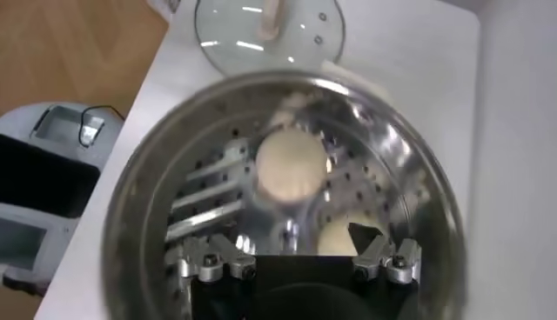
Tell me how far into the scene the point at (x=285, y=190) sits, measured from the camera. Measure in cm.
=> 28.5
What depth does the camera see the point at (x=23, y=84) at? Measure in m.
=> 1.270
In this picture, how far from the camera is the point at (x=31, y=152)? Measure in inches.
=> 29.6
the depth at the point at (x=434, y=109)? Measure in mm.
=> 532
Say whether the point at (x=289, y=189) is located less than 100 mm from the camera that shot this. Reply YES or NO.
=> NO
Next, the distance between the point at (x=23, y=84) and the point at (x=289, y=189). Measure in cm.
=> 157.4
